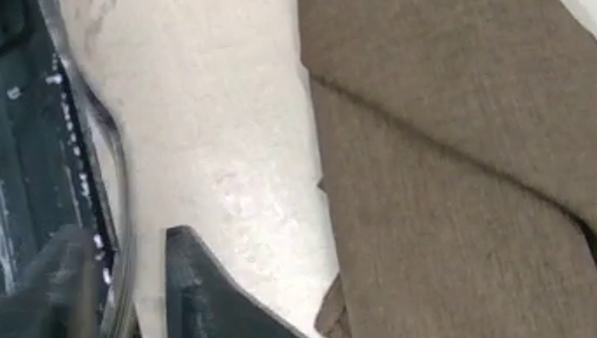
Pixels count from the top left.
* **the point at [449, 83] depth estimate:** 32.2 centimeters
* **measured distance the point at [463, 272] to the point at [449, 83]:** 7.5 centimeters
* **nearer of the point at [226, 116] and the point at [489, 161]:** the point at [489, 161]
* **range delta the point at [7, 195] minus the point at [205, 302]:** 33.5 centimeters
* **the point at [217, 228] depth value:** 38.6 centimeters
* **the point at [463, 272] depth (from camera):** 30.9 centimeters
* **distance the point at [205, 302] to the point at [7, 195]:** 37.3 centimeters
